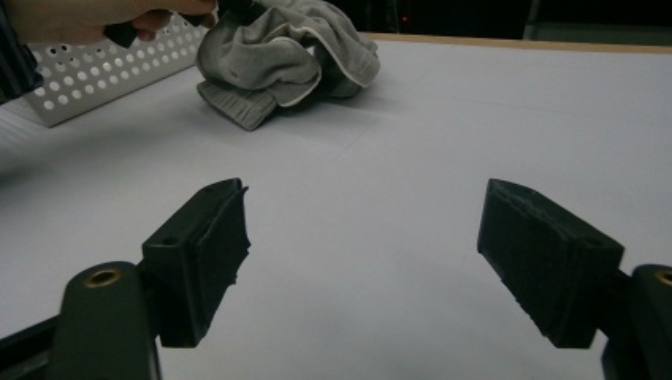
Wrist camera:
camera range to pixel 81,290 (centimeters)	6
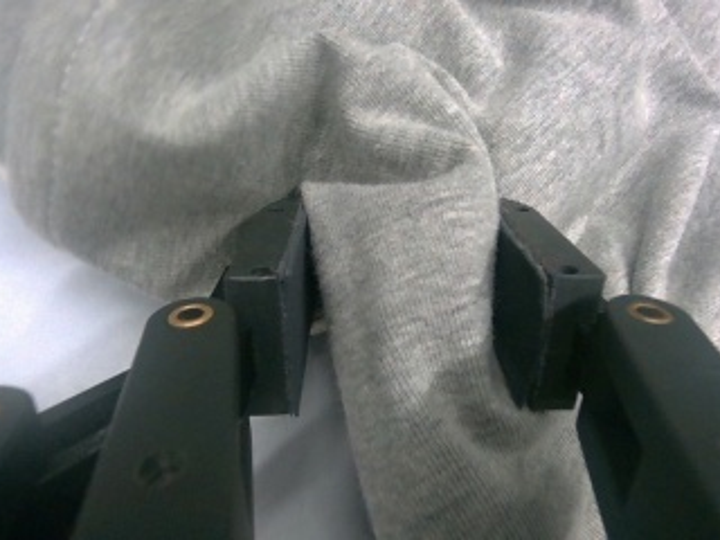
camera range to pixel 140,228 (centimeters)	10
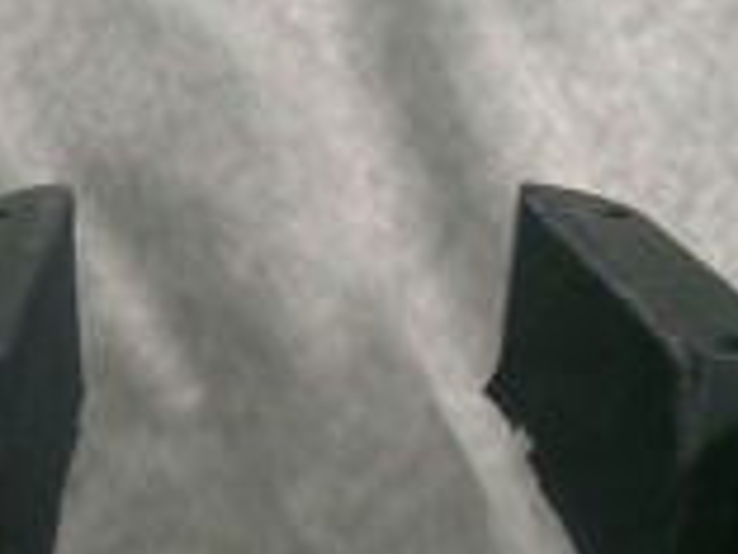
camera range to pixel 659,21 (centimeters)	17
